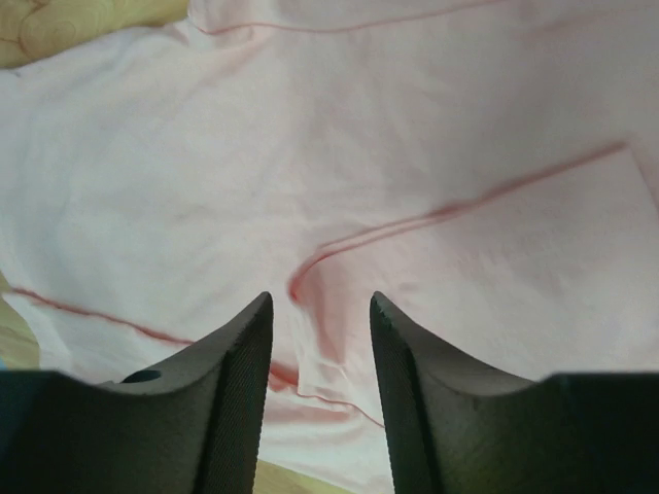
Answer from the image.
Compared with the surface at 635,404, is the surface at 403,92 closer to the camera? no
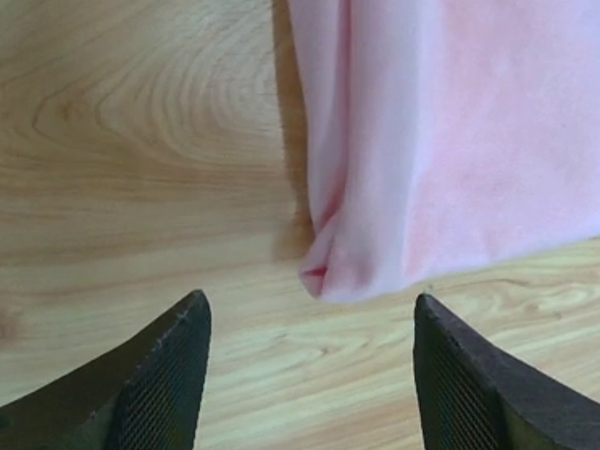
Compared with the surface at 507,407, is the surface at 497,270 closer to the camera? no
